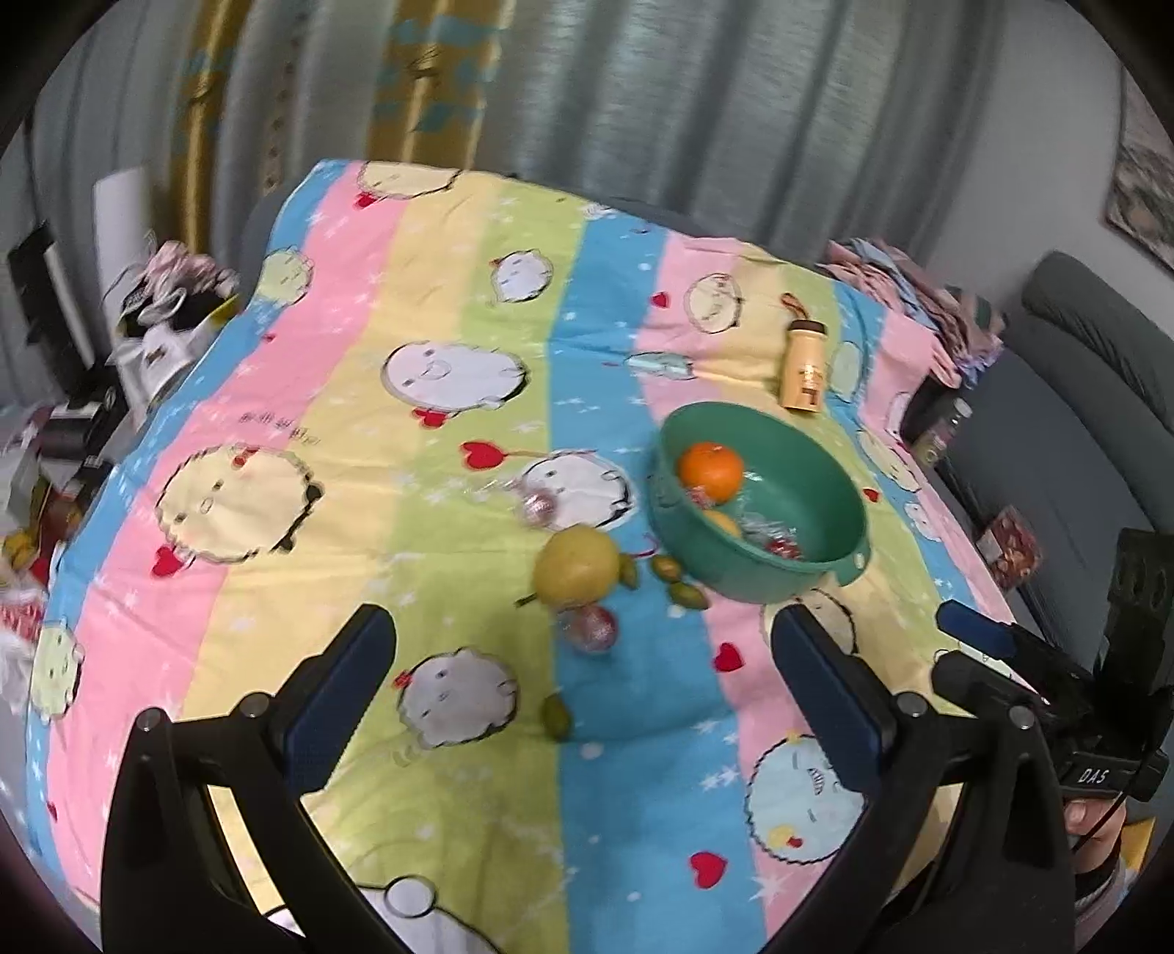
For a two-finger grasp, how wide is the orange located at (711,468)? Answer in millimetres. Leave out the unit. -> 62
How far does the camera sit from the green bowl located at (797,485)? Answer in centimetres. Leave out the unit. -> 43.6
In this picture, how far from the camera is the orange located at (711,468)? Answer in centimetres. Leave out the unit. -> 40.1
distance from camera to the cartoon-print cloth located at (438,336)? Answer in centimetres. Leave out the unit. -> 54.4
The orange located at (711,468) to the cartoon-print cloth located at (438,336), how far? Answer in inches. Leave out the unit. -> 15.1
